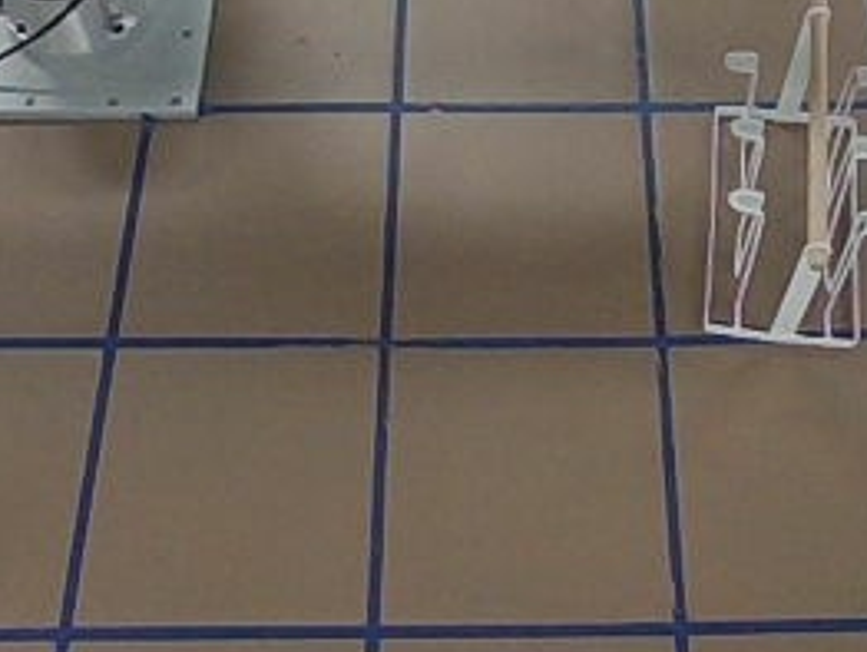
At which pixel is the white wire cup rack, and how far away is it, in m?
(779, 230), 1.112 m
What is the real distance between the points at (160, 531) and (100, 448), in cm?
9.1
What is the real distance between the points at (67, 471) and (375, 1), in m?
0.534
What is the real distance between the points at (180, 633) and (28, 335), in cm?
29.5
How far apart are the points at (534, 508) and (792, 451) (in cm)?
21.8
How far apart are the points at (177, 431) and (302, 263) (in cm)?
18.1
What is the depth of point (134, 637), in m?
0.948
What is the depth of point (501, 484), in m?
1.001
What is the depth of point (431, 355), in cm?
105.7
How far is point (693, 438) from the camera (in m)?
1.020
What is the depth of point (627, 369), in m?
1.050
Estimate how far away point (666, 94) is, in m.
1.188
